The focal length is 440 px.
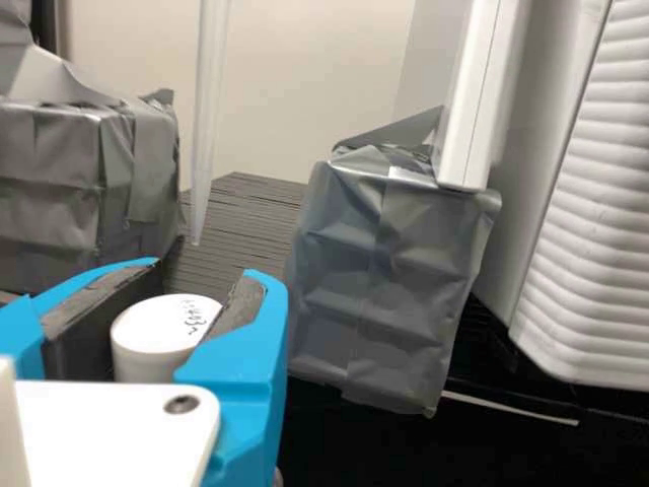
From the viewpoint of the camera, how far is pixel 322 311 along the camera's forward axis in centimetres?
22.5

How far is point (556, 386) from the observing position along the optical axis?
262mm

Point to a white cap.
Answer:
(162,329)

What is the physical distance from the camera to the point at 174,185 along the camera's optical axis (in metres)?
0.342

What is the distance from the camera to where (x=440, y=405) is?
10.23 inches

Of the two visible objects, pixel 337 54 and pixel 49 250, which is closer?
pixel 49 250

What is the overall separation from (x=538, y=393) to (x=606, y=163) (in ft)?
0.474

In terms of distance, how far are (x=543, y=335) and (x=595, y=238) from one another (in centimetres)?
4.9

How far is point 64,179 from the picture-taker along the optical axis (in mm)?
253

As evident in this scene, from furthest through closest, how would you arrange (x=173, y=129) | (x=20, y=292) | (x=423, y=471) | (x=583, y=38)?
(x=173, y=129) > (x=20, y=292) > (x=423, y=471) > (x=583, y=38)

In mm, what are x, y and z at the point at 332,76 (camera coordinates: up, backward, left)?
(340, -899, -16)

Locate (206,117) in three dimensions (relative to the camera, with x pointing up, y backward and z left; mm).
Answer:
(60, -210, 56)

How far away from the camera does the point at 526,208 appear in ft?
0.728

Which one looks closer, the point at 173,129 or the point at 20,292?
the point at 20,292

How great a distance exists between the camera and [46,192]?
25.6cm

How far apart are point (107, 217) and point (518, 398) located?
260 millimetres

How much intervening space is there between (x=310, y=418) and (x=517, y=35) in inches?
8.66

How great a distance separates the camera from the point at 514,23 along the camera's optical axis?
0.181 metres
